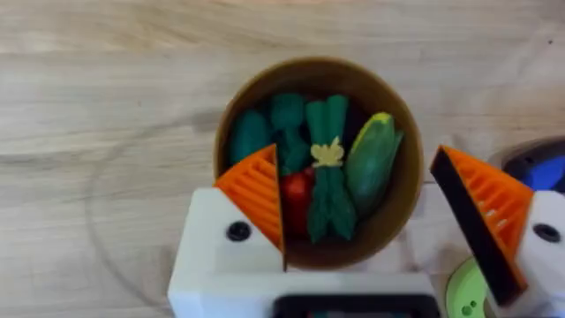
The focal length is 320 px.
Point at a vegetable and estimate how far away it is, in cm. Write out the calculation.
Pixel: (369, 162)
Opposite edges: (355, 206), (386, 113)
Size in pixels = √((386 − 355)² + (206 − 113)²) = 98 px
Real size ≈ 6.9 cm
Depth = focal length × real size ÷ size in pixels = 320 × 6.9 ÷ 98 = 22.5 cm
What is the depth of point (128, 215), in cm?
29.7
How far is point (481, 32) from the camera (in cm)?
34.0
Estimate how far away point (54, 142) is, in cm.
30.1
